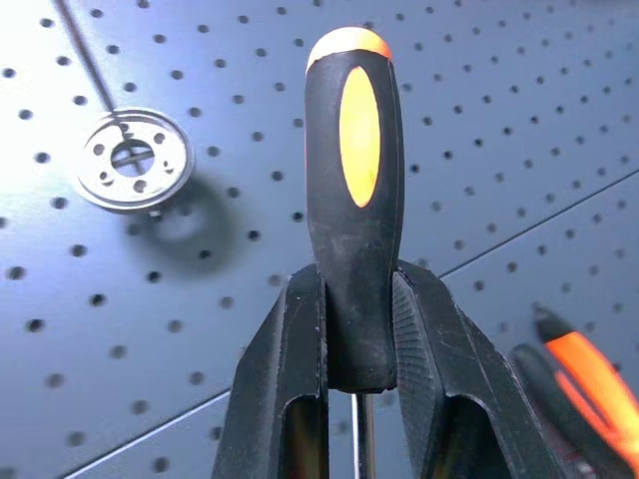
How far from the camera would you say the spot at pixel x=624, y=161 is? A rough figure will do.

approx. 26 cm

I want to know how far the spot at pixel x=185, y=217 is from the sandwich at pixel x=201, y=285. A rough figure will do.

not visible

Locate the round metal holder and estimate the distance from the camera (cm).

x=133, y=160, 18 cm

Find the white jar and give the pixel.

not in frame

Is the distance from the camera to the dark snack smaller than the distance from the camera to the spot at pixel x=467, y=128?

can't see any dark snack

So how far away from us is the spot at pixel x=554, y=381 in this picture? A rough figure will do.

approx. 20 cm

